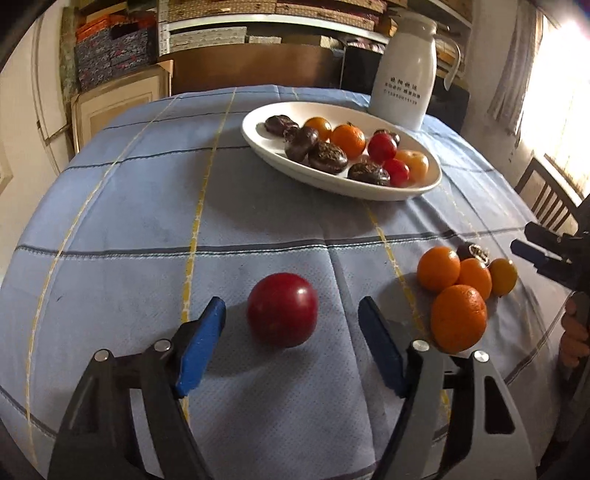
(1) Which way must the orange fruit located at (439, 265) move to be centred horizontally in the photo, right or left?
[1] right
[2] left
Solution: [2] left
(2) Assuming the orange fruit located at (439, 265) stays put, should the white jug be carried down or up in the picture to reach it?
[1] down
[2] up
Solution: [1] down
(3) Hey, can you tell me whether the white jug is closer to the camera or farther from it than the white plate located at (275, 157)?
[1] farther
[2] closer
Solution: [1] farther
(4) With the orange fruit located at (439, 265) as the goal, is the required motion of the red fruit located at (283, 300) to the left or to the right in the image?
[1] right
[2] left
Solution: [1] right
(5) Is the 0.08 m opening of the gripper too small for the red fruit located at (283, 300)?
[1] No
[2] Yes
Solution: [1] No
